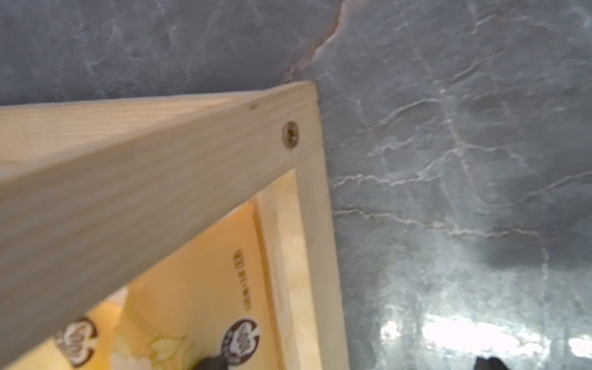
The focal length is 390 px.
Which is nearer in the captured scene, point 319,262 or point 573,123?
point 573,123

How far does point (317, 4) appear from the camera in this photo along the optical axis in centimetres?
10.6

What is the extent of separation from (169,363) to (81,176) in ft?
0.16

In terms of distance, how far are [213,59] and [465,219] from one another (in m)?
0.09

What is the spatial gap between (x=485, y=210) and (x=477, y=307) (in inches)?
1.17

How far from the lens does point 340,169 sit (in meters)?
0.12

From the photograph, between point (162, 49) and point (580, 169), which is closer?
point (580, 169)

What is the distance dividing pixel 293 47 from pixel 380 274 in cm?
7.1

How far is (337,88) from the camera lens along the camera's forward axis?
0.364 feet

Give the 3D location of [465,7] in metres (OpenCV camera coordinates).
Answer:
(0.042, -0.041, 0.089)

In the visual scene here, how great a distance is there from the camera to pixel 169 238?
6.9cm

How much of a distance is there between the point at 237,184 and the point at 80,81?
0.352 feet

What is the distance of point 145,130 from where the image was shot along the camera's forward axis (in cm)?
6.5

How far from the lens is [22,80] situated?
17.2cm

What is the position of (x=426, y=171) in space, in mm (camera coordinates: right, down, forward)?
(37, -4, 107)

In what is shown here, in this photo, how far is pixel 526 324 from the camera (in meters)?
0.11

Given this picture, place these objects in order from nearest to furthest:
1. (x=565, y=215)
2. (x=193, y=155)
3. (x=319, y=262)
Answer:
(x=193, y=155) < (x=565, y=215) < (x=319, y=262)

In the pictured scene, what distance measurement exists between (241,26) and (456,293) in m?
0.10

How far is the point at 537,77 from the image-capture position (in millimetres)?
86

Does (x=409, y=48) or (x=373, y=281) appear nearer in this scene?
(x=409, y=48)

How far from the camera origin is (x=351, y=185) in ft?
0.39

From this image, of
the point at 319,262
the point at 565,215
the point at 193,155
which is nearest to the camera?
the point at 193,155

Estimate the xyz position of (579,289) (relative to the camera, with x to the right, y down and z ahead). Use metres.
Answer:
(0.077, 0.026, 0.097)
